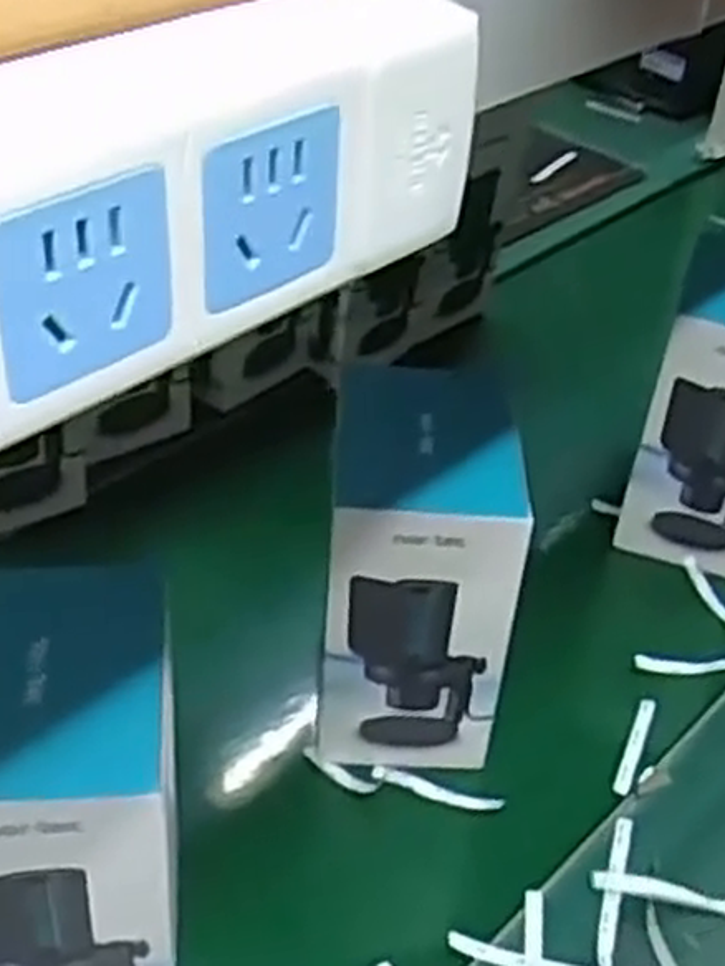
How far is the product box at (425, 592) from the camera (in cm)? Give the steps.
Endpoints: (441, 370), (415, 768)
Physical size ~ 26.9 cm
Size in the image = sqrt((441 - 415)**2 + (768 - 370)**2) = 399 px
Focal length ~ 1220 px
Distance = focal length * physical size / size in the image = 1220 * 26.9 / 399 = 82.3 cm
